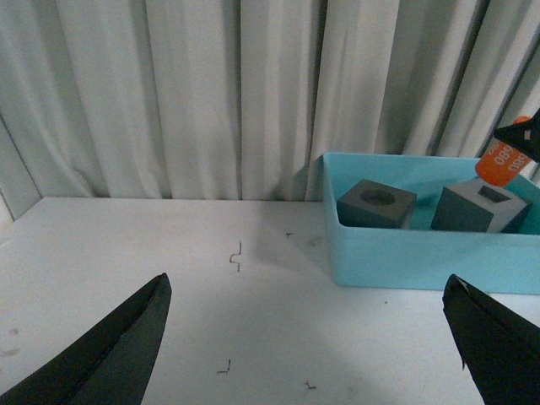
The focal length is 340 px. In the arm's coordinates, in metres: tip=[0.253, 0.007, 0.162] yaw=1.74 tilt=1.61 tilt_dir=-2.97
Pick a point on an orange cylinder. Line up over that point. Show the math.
Orange cylinder: pixel (504, 159)
Going straight down, the gripper lands: below the picture
Gap right in the picture ≈ 0.277 m
Gap up in the picture ≈ 0.302 m
Picture right, in the arm's axes = (cos(yaw), sin(yaw)) = (cos(1.74), sin(1.74)) = (-0.168, 0.986)
Picture up, in the arm's axes = (-sin(yaw), cos(yaw)) = (-0.986, -0.168)
Move = gap right × picture right + gap up × picture up = 0.277 × (-0.168, 0.986) + 0.302 × (-0.986, -0.168) = (-0.344, 0.222) m
Goal = tip + move = (0.253, 0.007) + (-0.344, 0.222) = (-0.091, 0.229) m
Distance to move = √((-0.344)² + 0.222²) = 0.409 m
Lined up before moving (within 0.02 m)? 0.409 ≥ 0.02, so no
